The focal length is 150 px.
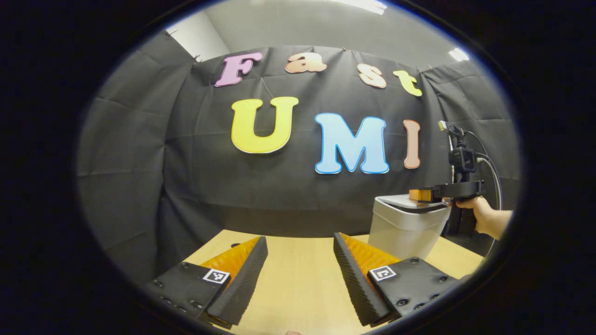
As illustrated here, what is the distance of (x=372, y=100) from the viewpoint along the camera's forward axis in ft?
2.306

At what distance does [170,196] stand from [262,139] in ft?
2.404

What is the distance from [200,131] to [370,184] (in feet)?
3.242

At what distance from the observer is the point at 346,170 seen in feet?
2.320

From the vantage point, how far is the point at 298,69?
70.7cm

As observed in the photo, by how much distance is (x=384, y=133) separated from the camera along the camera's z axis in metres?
0.707

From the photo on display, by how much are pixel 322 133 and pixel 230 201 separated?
0.605m

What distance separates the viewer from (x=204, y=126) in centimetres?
68.2

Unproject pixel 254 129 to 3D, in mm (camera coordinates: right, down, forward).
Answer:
(-211, -244, 695)

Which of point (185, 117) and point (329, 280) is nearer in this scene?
point (329, 280)

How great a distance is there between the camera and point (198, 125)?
0.681 metres

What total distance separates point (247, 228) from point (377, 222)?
0.627 meters

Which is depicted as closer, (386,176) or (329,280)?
(329,280)

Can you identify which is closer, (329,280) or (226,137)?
(329,280)

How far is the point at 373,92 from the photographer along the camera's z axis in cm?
70.1

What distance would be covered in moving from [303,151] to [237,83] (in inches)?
24.73

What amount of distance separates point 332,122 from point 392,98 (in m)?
0.516

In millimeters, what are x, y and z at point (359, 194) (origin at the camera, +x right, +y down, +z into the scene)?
(323, 127, 715)

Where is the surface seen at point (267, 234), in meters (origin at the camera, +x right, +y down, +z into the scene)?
(-0.157, 0.371, 0.716)

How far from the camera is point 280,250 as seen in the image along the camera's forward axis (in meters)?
0.577

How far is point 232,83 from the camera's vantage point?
0.700m
